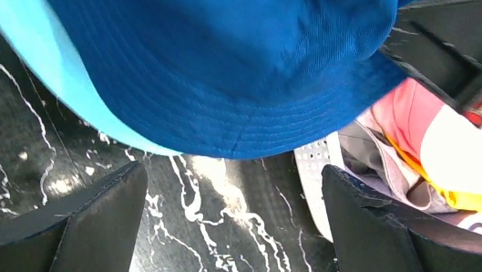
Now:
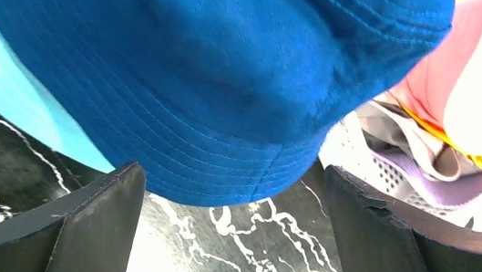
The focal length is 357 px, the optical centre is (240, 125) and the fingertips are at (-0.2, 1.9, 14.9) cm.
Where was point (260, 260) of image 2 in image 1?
[221, 254]
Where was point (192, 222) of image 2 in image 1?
[162, 201]
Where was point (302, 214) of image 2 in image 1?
[272, 219]
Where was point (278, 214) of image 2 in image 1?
[247, 214]
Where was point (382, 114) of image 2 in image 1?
[364, 134]
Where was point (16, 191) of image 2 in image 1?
out of view
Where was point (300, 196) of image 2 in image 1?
[272, 202]
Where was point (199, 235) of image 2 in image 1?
[167, 216]
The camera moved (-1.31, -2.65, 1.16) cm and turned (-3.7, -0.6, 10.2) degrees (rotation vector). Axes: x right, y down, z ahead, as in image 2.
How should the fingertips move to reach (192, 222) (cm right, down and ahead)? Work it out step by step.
In image 1: (162, 201)
Lens distortion: small
Without the rotation = (162, 201) rotated by (3.7, 0.6, -10.2) degrees = (179, 189)
Shift in y = 189 - 222 = -33 px
Pixels from centre = 189 - 125 = 64 px
Depth = (focal length * move down - pixels from centre * move ahead) / shift = (357 * (-2.65) - 64 * 1.16) / (-33) = (-946.05 - 74.24) / (-33) = -1020.29 / (-33) = 30.9 cm
Right of the camera = (x - centre x) * depth / focal length = (192 - 240) * 30.9 / 357 = -4.2 cm
Down from the camera = (y - centre y) * depth / focal length = (222 - 125) * 30.9 / 357 = 8.4 cm
From the fingertips = (right, down, depth) - fingertips = (-4.2, 8.4, 30.9) - (-0.2, 1.9, 14.9) = (-4.0, 6.5, 16.0) cm
Between the fingers? no
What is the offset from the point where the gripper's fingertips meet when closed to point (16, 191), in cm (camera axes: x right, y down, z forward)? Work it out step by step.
In image 1: out of view, so can't triangulate
Depth by eye ~ 24.9 cm
Right of the camera ~ -15.8 cm
Down from the camera ~ 4.6 cm
From the fingertips = (right, down, depth) - fingertips = (-15.8, 4.6, 24.9) - (-0.2, 1.9, 14.9) = (-15.6, 2.7, 10.0) cm
Between the fingers? no
